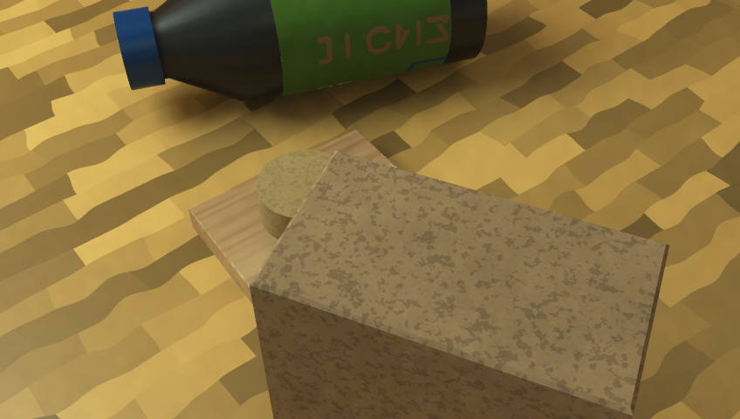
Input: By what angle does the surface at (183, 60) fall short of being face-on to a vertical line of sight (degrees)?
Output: 82
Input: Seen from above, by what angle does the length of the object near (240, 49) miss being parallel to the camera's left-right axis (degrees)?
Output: 17
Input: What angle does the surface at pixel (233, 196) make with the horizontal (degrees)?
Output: 0
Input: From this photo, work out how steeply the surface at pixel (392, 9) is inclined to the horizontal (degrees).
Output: 60
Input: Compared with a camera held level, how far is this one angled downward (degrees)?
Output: 47
